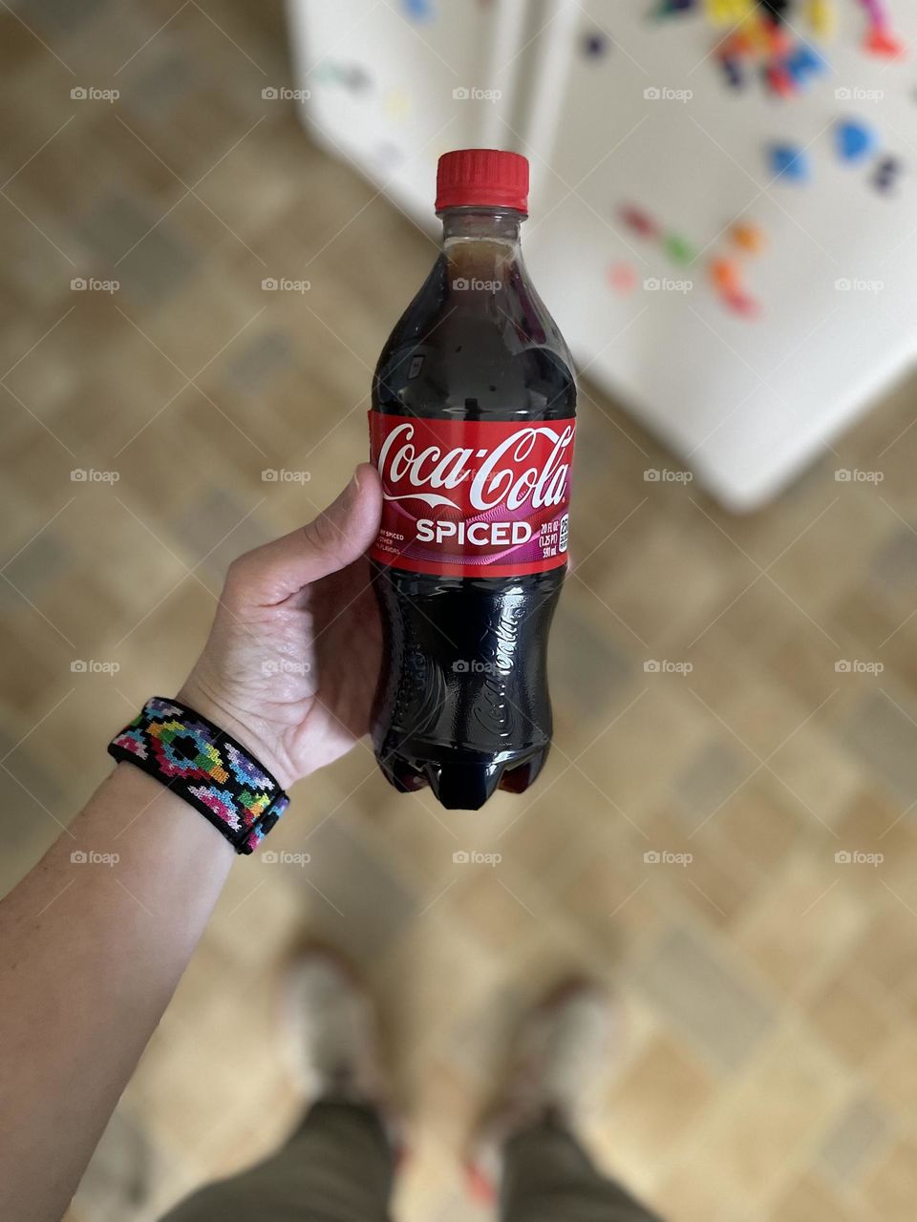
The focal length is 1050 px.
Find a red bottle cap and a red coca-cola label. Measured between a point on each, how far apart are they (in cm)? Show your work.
Red bottle cap: at (481, 179), depth ~ 34.1 cm
Red coca-cola label: at (472, 495), depth ~ 34.9 cm
Offset across the image ~ 10.2 cm
Depth offset = 34.9 - 34.1 = 0.8 cm
Distance = sqrt(offset across the image**2 + depth offset**2) = sqrt(10.2**2 + 0.8**2) = 10.2 cm
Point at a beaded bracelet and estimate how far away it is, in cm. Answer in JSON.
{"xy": [203, 770], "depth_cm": 39.8}
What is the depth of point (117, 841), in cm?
38.3
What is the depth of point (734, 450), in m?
0.54
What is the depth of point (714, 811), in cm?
56.6
